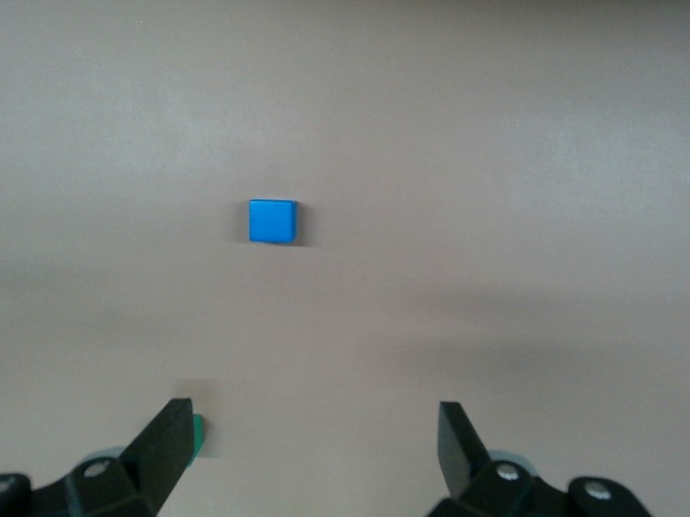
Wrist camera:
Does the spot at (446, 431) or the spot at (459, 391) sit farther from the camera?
spot at (459, 391)

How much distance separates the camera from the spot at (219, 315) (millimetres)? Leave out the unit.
554

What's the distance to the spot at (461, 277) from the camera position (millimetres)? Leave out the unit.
549

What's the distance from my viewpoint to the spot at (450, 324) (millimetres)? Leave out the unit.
560

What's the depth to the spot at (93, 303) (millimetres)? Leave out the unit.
550

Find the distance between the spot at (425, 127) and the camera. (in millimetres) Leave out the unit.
518

